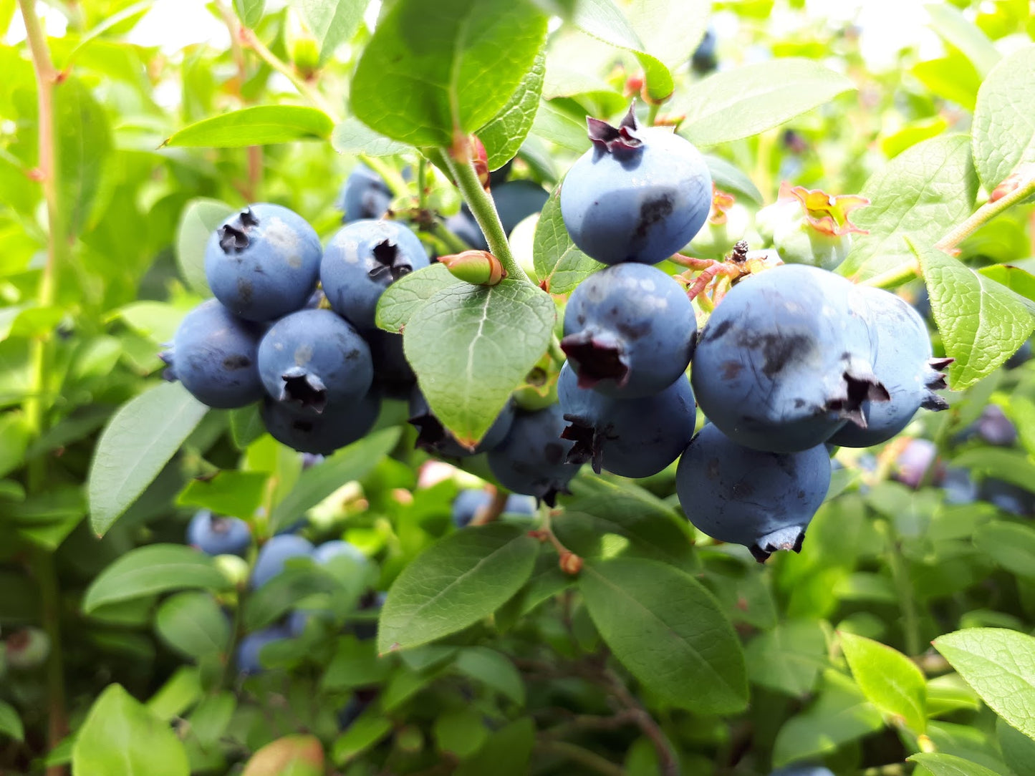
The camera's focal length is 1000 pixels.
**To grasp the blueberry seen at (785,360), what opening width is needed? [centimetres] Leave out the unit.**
2

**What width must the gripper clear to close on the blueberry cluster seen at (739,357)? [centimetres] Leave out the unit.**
4

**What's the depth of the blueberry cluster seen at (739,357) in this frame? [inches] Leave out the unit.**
4

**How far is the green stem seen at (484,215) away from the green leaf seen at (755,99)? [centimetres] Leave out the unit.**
6

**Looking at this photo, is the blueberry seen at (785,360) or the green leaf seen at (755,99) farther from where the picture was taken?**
green leaf

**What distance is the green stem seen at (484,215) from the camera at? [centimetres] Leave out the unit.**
11

